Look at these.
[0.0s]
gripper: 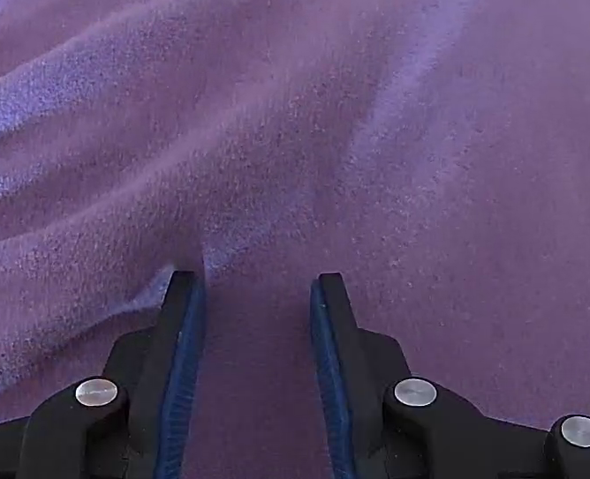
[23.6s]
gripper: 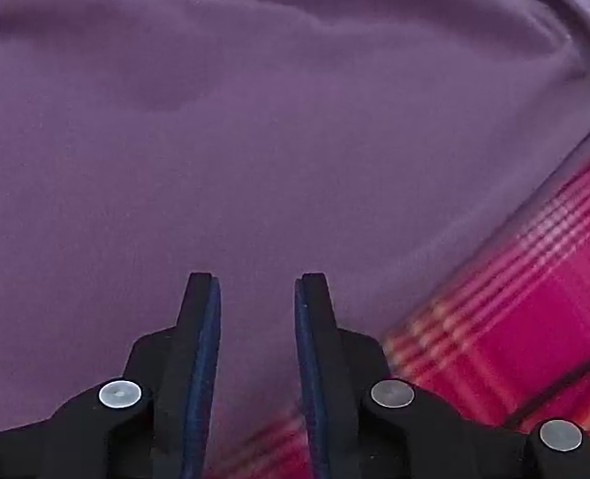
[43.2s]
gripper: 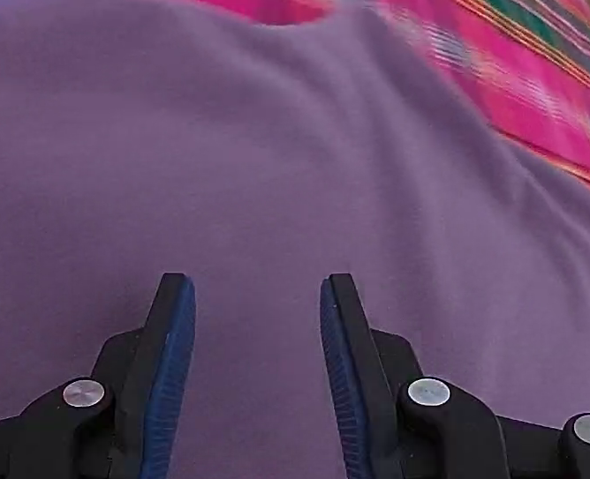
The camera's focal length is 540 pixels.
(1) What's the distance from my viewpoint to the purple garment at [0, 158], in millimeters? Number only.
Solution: 118
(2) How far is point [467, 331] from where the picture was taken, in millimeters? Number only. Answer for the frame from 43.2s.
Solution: 192
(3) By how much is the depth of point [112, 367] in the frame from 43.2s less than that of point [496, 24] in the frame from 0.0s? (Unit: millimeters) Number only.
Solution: 81
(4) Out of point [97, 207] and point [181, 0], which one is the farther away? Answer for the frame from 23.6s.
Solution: point [181, 0]
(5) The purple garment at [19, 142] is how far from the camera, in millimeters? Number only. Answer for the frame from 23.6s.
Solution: 160
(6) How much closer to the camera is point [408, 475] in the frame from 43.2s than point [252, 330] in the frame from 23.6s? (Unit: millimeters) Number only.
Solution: 80
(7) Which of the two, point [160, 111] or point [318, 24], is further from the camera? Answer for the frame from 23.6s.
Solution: point [318, 24]
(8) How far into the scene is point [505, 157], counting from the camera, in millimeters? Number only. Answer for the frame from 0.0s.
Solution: 151
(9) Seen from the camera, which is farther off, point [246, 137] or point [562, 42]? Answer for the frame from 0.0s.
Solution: point [562, 42]
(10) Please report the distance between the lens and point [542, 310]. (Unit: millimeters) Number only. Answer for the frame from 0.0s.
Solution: 137
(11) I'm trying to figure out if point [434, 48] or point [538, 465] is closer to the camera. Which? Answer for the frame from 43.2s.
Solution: point [538, 465]
